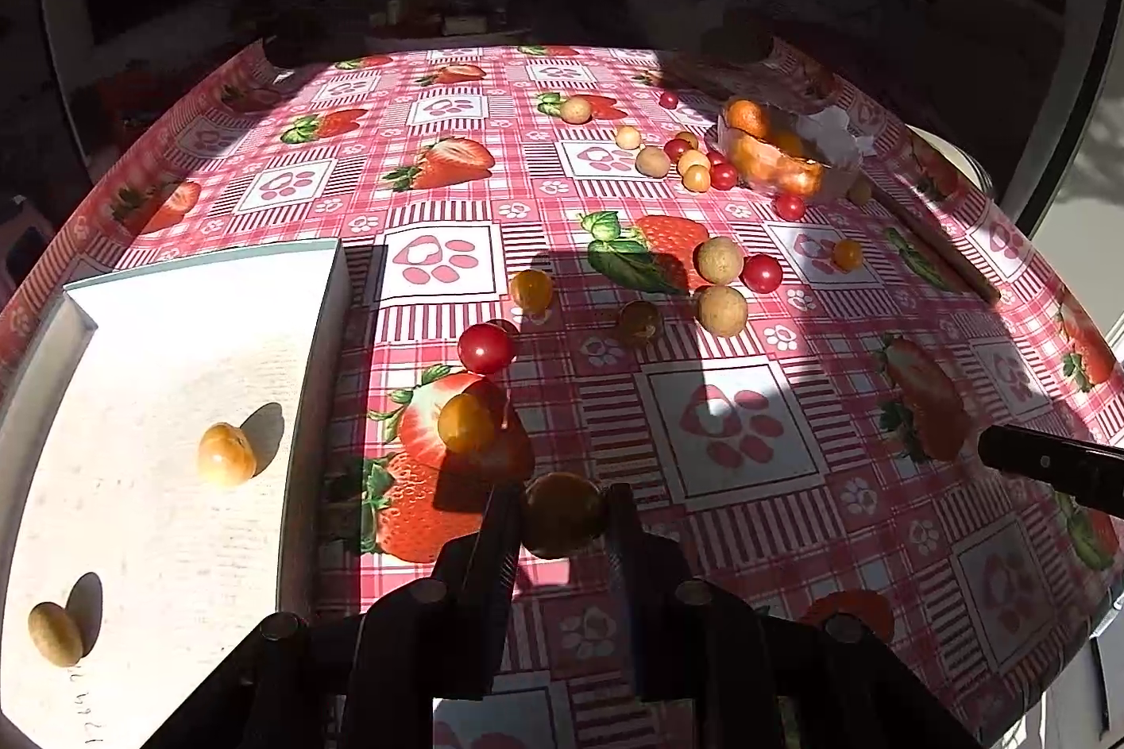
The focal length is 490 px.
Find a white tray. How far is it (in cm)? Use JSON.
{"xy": [161, 339], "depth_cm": 20.2}
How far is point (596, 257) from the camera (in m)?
0.267
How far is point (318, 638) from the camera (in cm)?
6.6
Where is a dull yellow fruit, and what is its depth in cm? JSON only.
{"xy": [562, 511], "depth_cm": 11.2}
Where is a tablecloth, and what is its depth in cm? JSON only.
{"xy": [749, 418], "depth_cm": 20.4}
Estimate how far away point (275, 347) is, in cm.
20.7
